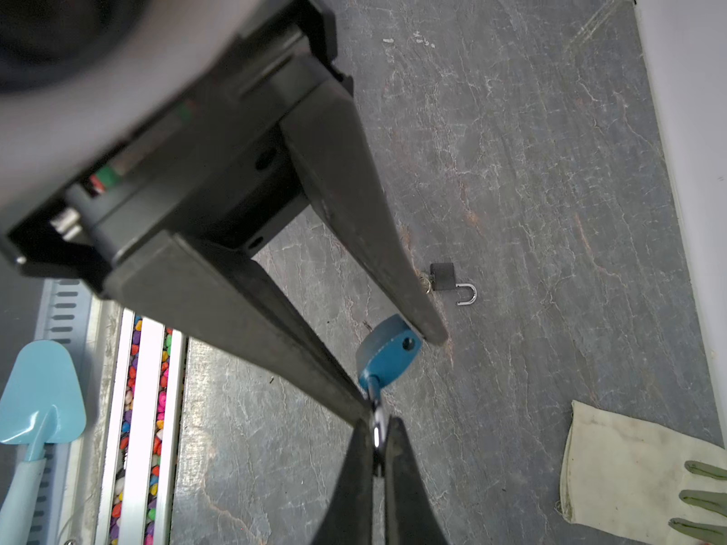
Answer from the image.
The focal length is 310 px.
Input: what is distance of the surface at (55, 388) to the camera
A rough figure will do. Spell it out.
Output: thirty centimetres
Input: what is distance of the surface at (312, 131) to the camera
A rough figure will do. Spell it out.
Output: eight centimetres
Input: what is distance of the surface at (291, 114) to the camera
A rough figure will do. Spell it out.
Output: eight centimetres
